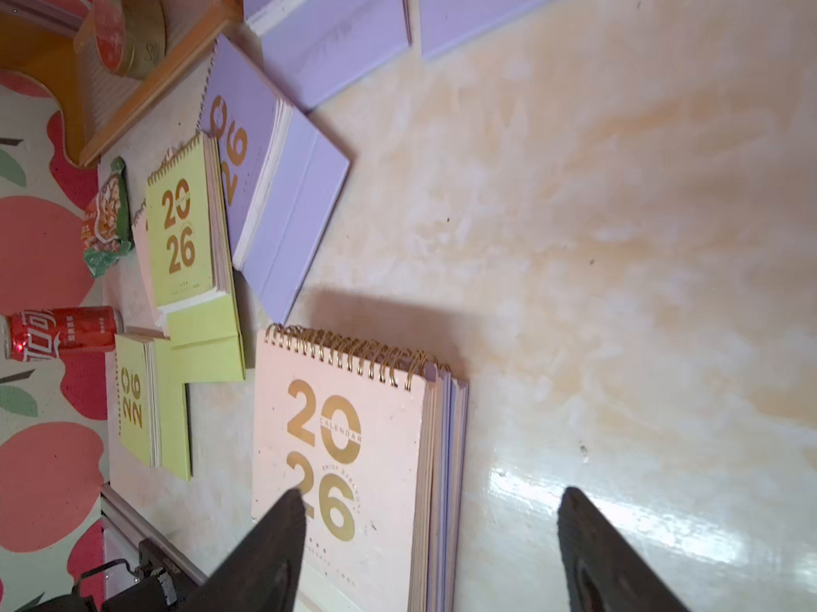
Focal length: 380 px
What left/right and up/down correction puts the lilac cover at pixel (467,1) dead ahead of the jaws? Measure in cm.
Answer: right 2.0 cm; up 13.0 cm
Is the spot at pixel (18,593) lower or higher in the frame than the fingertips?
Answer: lower
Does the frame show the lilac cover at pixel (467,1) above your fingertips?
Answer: yes
